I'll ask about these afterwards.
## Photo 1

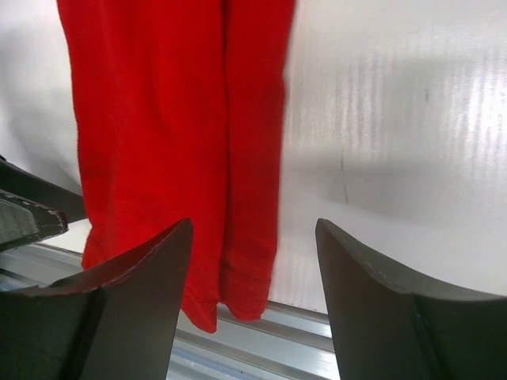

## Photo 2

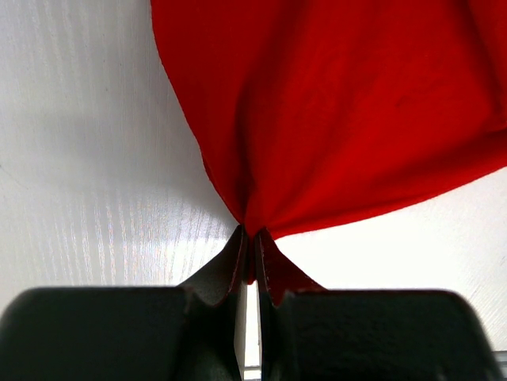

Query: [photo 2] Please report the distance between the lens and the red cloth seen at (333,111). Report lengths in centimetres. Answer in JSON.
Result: {"estimate_cm": 12.5}
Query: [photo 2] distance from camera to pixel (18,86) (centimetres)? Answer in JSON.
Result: {"estimate_cm": 10.2}
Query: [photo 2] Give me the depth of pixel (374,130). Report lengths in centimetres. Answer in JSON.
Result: {"estimate_cm": 13.3}
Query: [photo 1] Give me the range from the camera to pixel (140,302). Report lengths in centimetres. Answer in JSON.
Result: {"estimate_cm": 8.3}
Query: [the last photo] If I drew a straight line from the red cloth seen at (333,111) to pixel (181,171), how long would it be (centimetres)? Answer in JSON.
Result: {"estimate_cm": 6.7}
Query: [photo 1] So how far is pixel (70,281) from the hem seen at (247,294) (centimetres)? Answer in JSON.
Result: {"estimate_cm": 12.7}
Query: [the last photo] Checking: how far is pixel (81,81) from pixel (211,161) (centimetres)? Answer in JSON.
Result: {"estimate_cm": 5.3}
